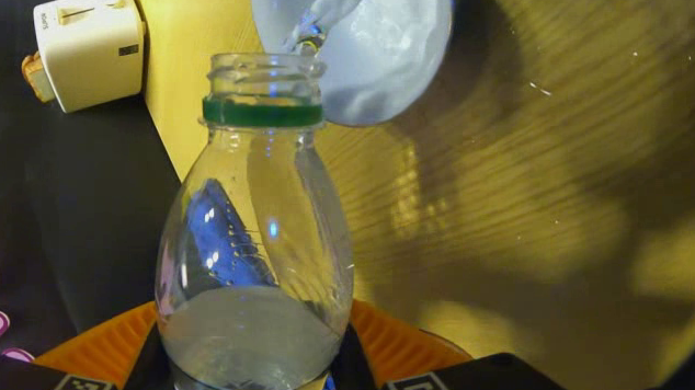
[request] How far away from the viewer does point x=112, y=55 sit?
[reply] That's 14.5 in.
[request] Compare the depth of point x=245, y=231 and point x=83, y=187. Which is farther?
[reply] Point x=83, y=187 is deeper.
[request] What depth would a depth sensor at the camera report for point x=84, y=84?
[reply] Close to 14.9 in.
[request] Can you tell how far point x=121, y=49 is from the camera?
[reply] Roughly 14.7 in from the viewpoint.
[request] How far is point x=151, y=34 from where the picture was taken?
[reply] About 14.6 in.
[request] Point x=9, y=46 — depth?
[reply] Point x=9, y=46 sits about 11.1 in away.
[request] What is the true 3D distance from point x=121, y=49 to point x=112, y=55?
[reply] Close to 0.6 in.
